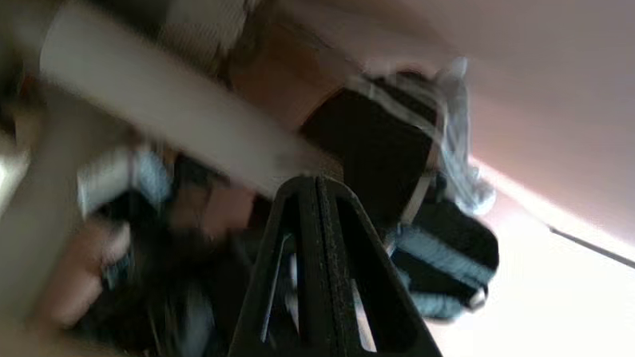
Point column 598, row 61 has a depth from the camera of 76.7 cm.
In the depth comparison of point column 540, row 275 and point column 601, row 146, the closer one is point column 601, row 146.
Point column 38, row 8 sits 84.4 cm from the camera.
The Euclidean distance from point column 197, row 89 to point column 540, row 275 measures 218.1 cm.
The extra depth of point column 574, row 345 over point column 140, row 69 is 141.6 cm.
